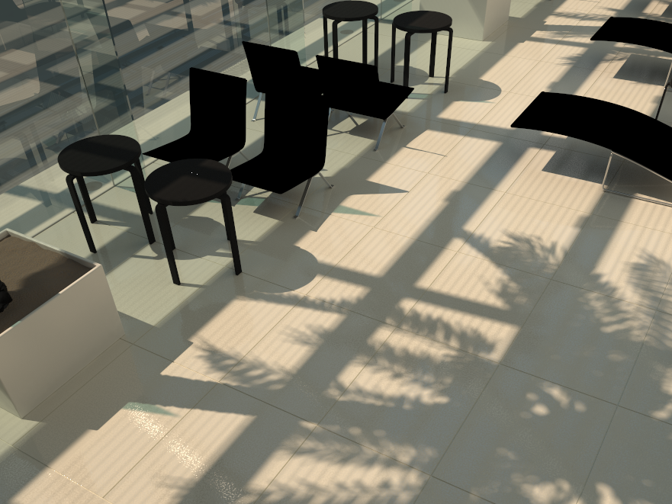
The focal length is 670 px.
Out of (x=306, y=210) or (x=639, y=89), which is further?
(x=639, y=89)

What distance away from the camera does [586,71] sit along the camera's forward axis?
9.03 m

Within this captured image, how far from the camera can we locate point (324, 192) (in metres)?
6.73

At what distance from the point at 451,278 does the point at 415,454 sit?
1.87 m

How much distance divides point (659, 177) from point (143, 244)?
196 inches

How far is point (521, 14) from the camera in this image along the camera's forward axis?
10924 millimetres

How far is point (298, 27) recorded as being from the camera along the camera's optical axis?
8.34m

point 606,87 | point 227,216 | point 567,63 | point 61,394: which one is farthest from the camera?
point 567,63

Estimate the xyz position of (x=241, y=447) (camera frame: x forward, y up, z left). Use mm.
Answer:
(4095, -1237, 605)

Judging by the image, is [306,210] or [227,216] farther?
[306,210]

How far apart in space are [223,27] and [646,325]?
5446 mm

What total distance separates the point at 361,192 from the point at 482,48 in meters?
4.18

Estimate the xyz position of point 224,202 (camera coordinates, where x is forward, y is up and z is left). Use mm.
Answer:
(5258, 368, 855)

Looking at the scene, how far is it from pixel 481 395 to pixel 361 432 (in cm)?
88

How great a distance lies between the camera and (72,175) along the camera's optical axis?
5.61m

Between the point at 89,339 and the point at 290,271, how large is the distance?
172 centimetres

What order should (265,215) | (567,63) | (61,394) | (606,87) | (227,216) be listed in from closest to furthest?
(61,394), (227,216), (265,215), (606,87), (567,63)

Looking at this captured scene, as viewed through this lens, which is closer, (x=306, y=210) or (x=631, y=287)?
(x=631, y=287)

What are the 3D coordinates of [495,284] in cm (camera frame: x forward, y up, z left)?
(544, -26, -129)

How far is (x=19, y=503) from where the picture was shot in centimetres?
379

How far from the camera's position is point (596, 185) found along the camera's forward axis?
6.67 m

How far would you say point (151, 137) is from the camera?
726 cm

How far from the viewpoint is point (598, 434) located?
4108 millimetres
